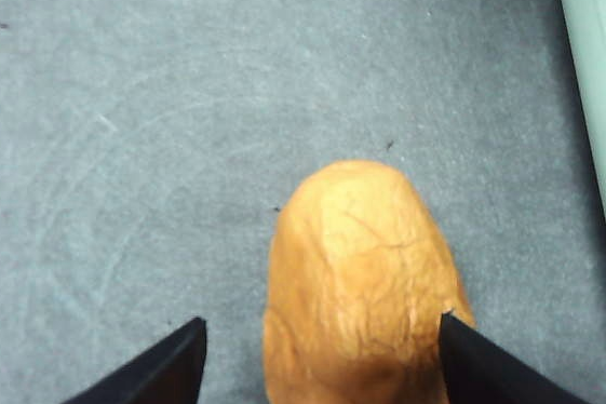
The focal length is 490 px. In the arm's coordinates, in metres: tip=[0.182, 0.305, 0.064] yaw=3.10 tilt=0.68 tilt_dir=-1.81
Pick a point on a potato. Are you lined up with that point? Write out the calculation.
Potato: pixel (355, 283)
Where the gripper would land if lowered vertically: (324, 332)
Offset right in the picture ≈ 0.006 m
Offset up in the picture ≈ 0.011 m
Picture right, in the arm's axes = (cos(yaw), sin(yaw)) = (cos(3.10), sin(3.10)) = (-0.999, 0.042)
Picture up, in the arm's axes = (-sin(yaw), cos(yaw)) = (-0.042, -0.999)
Move = offset right × picture right + offset up × picture up = 0.006 × (-0.999, 0.042) + 0.011 × (-0.042, -0.999) = (-0.006, -0.011) m
Goal = tip + move = (0.182, 0.305) + (-0.006, -0.011) = (0.176, 0.294) m
Distance to move = √((-0.006)² + (-0.011)²) = 0.013 m
Lined up (within 0.02 m)? 0.013 < 0.02, so yes
